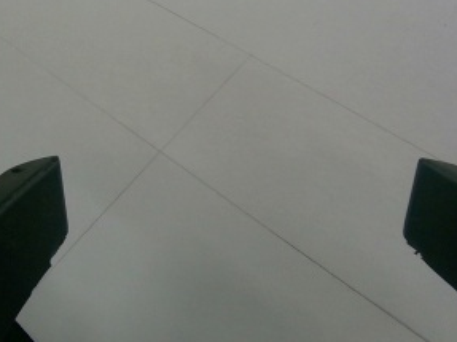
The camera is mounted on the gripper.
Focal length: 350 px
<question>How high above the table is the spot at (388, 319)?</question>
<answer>0.000 m</answer>
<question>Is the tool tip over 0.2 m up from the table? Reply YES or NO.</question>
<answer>NO</answer>
